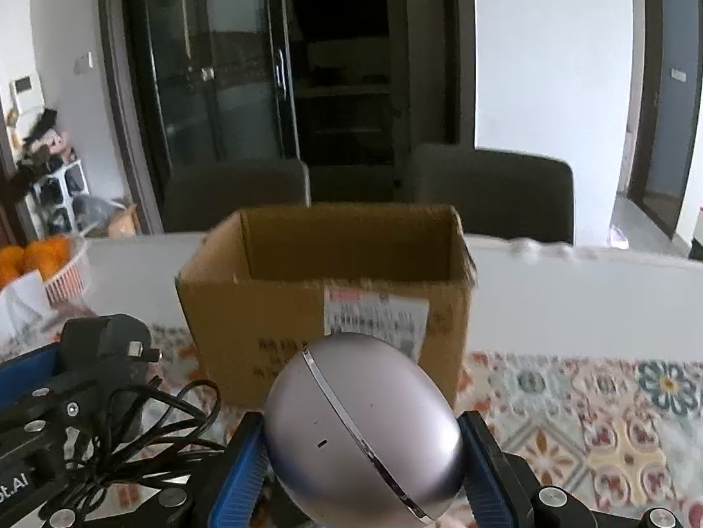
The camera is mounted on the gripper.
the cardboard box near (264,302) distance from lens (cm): 29.8
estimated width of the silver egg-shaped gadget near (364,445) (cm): 5.0
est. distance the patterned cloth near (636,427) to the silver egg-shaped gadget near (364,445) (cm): 37.7
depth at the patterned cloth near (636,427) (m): 0.329
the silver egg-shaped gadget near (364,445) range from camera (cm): 9.5
